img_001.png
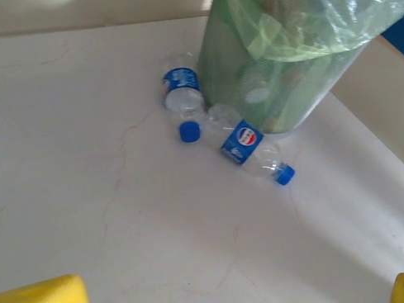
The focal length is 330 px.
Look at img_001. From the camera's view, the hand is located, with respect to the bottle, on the right.
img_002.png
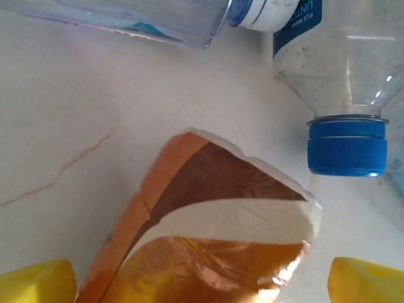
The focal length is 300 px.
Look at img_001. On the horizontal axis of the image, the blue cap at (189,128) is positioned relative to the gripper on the left.
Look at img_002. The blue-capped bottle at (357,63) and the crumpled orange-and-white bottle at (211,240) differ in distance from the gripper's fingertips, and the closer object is the crumpled orange-and-white bottle.
